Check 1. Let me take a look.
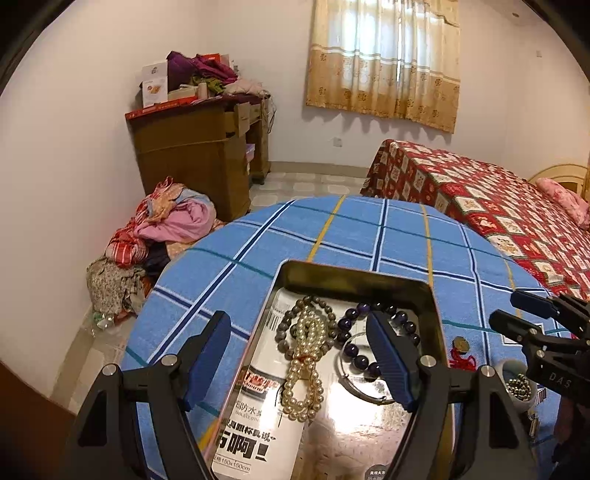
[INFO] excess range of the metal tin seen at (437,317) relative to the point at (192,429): 4.5 cm.
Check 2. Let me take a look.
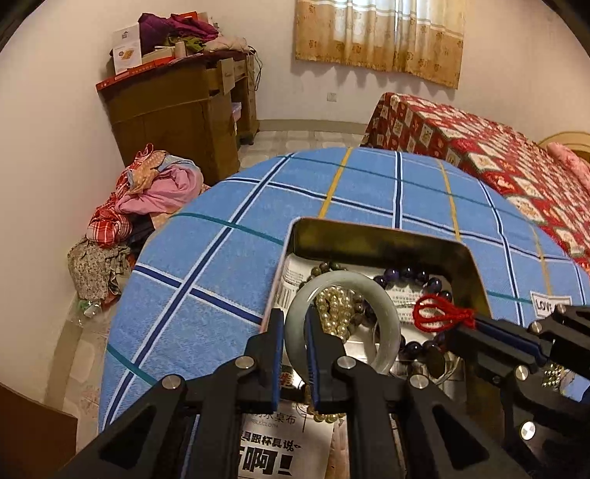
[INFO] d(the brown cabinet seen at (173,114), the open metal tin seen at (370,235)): 107.9 cm.
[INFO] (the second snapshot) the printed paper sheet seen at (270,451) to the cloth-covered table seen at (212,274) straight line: 13.8 cm.
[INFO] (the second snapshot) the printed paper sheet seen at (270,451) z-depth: 9.4 cm.
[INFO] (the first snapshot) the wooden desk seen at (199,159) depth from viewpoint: 98.9 cm.
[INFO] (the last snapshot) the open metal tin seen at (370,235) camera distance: 17.6 cm.
